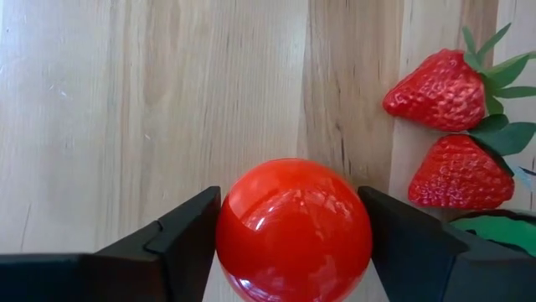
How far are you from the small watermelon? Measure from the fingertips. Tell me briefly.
Around 2.9 inches, I'd say.
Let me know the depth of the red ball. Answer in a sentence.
Its depth is about 3.2 inches.
